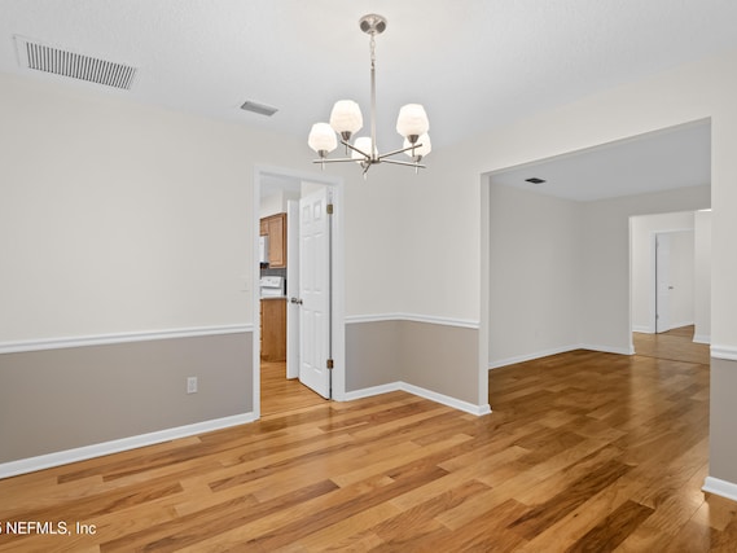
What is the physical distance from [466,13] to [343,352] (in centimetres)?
303

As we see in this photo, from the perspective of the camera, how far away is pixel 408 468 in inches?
105

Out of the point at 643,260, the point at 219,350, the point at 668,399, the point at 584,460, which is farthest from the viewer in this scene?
the point at 643,260

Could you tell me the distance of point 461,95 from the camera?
2.93 meters

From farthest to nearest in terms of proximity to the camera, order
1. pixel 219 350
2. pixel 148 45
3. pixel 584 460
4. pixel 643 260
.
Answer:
pixel 643 260
pixel 219 350
pixel 584 460
pixel 148 45

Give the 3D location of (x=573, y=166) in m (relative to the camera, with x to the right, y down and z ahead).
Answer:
(2.36, -1.27, 4.68)

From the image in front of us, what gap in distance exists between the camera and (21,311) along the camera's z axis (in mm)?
2636

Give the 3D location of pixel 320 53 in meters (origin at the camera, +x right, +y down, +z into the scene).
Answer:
(-0.28, -1.30, 2.37)

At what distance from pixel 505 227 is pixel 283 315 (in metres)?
3.42

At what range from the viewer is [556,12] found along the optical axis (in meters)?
1.99

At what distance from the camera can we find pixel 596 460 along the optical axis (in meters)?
2.78

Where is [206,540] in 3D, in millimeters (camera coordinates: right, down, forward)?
(-780, 1272, 1955)

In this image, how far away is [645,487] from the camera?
2.42 metres

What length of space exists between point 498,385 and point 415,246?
1.89 m

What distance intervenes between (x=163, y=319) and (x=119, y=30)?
1.93 metres

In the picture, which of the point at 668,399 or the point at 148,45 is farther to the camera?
the point at 668,399

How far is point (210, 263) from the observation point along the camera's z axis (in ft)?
11.0

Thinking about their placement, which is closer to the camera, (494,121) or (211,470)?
(211,470)

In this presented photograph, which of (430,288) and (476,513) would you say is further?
(430,288)

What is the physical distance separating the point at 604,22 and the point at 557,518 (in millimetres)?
2578

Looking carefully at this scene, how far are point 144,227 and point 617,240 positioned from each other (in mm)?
6602

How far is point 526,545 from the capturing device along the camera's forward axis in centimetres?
191

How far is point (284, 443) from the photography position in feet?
10.1
